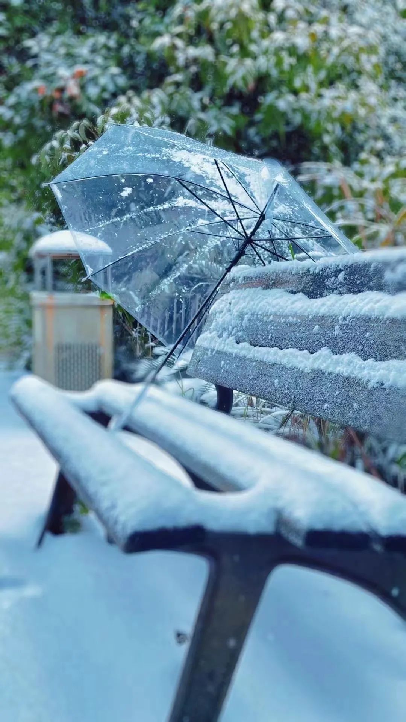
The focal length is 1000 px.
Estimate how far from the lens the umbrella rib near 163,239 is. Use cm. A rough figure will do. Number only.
323
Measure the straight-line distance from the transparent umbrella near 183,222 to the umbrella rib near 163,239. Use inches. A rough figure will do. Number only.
3
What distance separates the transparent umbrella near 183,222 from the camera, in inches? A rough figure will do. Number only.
128
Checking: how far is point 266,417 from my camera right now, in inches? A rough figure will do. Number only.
124
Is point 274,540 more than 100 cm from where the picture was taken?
yes
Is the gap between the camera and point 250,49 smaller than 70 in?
no
